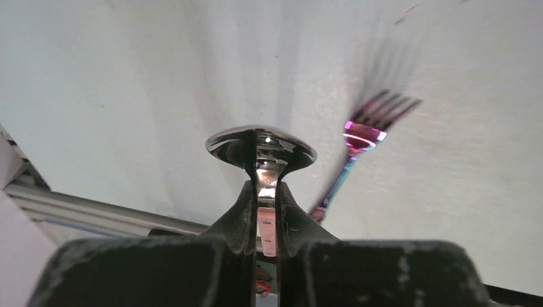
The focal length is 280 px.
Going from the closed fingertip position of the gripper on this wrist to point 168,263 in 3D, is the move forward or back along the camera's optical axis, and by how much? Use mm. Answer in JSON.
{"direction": "back", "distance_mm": 117}

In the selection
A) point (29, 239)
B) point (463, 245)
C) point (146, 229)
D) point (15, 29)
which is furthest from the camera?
point (29, 239)

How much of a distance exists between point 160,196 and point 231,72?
0.606 ft

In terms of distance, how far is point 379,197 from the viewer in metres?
0.237

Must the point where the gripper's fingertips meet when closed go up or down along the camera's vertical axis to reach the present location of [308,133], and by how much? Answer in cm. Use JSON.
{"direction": "up", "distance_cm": 3.3}

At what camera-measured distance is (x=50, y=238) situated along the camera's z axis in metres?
0.455

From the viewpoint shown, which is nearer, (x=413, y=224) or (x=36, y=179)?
(x=413, y=224)

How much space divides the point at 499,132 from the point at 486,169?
0.110ft

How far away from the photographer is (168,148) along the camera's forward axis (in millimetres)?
251

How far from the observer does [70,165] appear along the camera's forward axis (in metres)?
0.304

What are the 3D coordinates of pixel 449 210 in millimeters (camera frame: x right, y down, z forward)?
(149, 47, 231)

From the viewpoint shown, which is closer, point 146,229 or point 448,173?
point 448,173

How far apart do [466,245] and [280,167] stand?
0.750 feet

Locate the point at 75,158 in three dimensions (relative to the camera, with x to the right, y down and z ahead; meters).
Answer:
(-0.211, 0.004, 0.292)

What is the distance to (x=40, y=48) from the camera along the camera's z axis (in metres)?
0.207

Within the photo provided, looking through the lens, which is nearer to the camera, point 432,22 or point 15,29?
point 432,22

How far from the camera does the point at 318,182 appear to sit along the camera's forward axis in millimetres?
240

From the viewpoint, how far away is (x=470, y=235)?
24.6 centimetres

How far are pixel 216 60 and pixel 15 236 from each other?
0.448 meters

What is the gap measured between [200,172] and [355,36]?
18.1 cm

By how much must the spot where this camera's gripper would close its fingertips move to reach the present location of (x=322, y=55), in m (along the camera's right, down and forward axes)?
(0.032, -0.078, 0.017)

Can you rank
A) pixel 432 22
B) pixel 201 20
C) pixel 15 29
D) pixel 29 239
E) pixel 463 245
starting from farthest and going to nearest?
pixel 29 239 > pixel 463 245 > pixel 15 29 > pixel 201 20 > pixel 432 22

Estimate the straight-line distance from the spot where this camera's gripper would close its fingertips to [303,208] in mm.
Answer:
127

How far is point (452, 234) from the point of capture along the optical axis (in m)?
0.250

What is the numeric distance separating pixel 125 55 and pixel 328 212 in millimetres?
215

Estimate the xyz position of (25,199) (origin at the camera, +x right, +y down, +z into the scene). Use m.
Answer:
(-0.347, 0.064, 0.382)

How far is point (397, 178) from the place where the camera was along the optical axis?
0.219 meters
